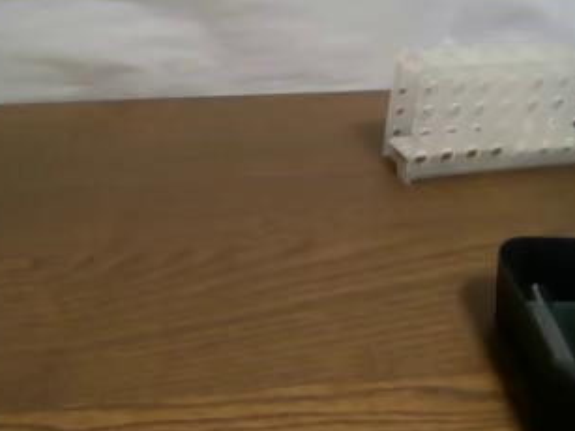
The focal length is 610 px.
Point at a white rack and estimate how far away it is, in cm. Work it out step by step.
Position in the image: (499, 107)
Endpoints: (502, 47), (512, 168)
Span in pixels = √((512 − 502)² + (168 − 47)²) = 121 px
True span ≈ 9.8 cm
Depth = focal length × true span / span in pixels = 610 × 9.8 / 121 = 49.4 cm
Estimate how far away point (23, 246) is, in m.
0.415
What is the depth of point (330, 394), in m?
0.306
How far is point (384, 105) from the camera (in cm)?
61.9
